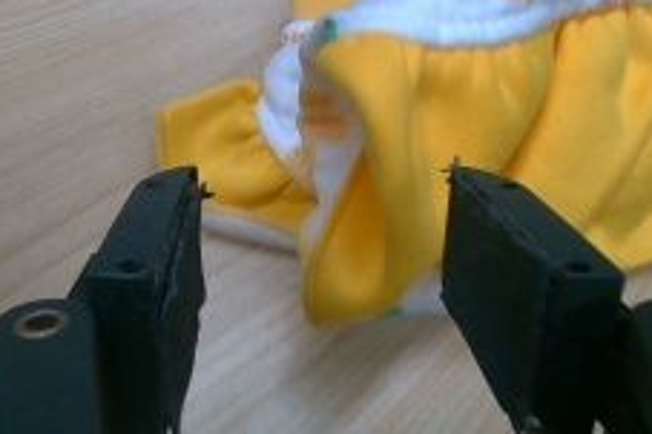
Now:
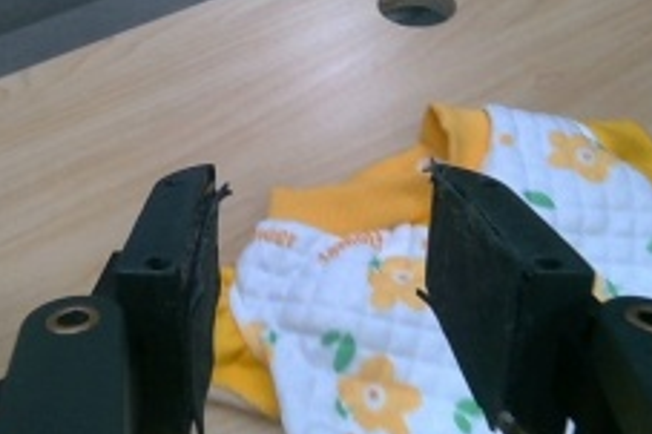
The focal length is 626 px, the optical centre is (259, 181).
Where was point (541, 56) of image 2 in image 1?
out of view
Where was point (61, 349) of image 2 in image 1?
on the gripper
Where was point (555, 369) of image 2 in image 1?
on the gripper
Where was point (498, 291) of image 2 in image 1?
on the gripper
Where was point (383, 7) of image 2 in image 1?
out of view
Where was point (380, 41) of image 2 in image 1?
out of view
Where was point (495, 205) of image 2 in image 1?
on the gripper
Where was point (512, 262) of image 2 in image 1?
on the gripper
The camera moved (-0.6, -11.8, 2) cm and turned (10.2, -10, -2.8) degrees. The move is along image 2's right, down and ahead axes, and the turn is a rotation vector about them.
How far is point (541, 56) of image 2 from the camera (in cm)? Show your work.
Same point in image 1: out of view, so can't triangulate
Estimated depth ≈ 35.4 cm
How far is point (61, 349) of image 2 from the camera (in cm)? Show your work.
Same point in image 1: it moves with the camera, so can't triangulate
Estimated depth ≈ 6.4 cm
